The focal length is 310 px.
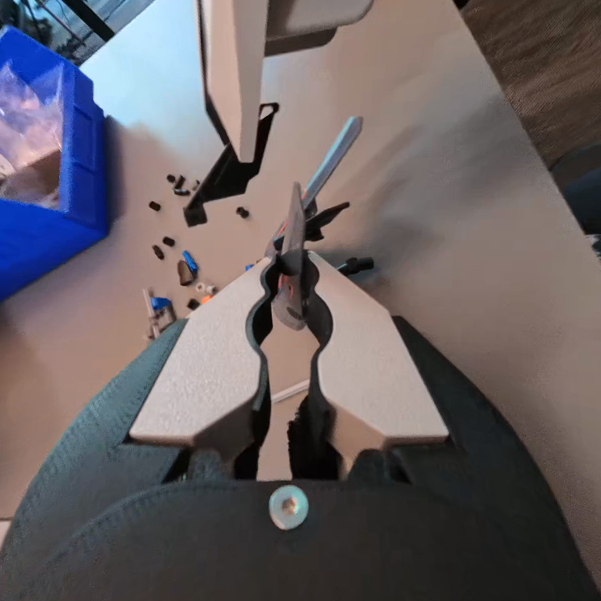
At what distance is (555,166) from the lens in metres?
0.80

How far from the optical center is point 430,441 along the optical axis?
0.212 ft

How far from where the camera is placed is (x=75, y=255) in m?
0.34

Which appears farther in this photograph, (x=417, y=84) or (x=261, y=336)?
(x=417, y=84)

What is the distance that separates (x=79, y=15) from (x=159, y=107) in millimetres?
1225

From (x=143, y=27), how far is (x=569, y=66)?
42.07 inches

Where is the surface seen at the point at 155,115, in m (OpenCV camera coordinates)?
(-0.161, -0.204, 0.333)

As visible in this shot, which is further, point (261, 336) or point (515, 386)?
point (515, 386)

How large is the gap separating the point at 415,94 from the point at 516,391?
0.19 metres

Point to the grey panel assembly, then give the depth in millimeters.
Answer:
[291, 275], 133 millimeters

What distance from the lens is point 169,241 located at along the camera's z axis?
0.894 feet

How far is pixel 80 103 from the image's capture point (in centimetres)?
32.5

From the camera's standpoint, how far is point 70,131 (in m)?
0.30

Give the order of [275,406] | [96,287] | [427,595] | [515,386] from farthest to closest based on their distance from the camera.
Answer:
[96,287] > [275,406] > [515,386] > [427,595]

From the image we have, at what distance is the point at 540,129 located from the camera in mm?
846

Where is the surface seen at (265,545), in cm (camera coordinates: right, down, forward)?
(-0.5, 3.5, 4.6)

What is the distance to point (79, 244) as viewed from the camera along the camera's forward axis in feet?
1.06

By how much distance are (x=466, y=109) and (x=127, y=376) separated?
0.23 m
